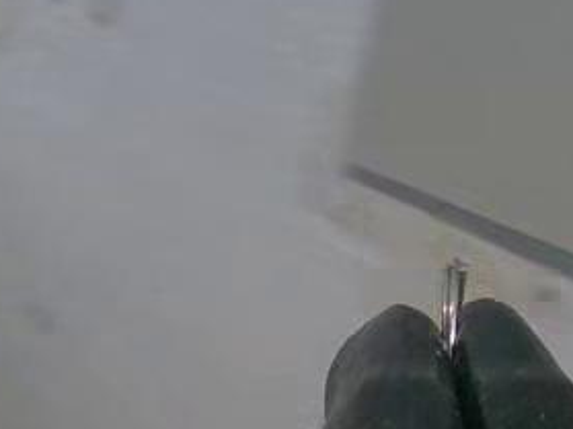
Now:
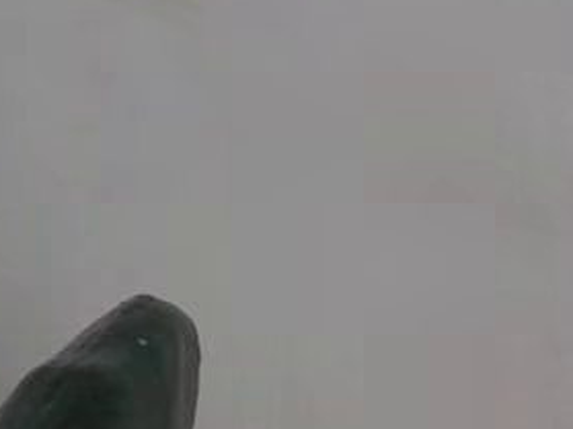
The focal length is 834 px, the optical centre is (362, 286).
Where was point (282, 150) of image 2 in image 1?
hidden
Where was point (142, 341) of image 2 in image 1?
on the gripper
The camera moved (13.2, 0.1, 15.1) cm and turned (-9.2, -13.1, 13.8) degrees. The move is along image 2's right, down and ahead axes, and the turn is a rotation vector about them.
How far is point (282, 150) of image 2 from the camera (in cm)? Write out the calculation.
In image 1: hidden, so can't triangulate
Estimated depth ≈ 17.2 cm
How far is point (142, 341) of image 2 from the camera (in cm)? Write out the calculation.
In image 1: it moves with the camera, so can't triangulate
Estimated depth ≈ 8.8 cm
